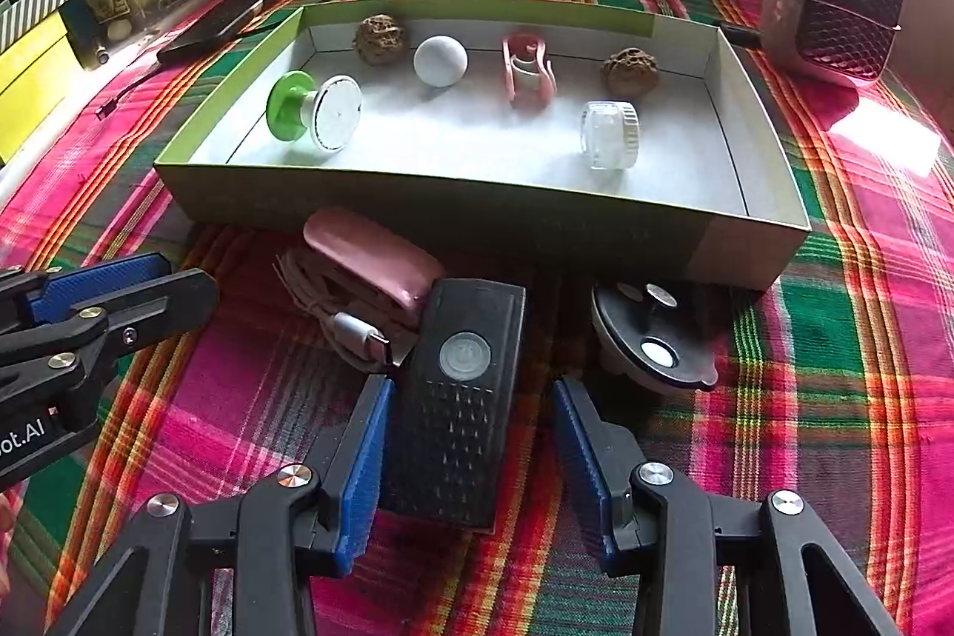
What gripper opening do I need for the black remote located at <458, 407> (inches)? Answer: Something like 1.1 in.
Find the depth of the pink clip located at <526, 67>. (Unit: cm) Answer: Somewhere near 20.6 cm.
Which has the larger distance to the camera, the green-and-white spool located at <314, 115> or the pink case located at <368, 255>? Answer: The green-and-white spool, it's more distant.
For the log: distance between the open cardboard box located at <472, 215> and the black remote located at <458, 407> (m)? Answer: Looks like 0.061 m.
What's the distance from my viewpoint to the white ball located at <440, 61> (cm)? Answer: Depth: 20.5 cm.
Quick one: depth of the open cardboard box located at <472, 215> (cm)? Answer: Roughly 14.0 cm from the viewpoint.
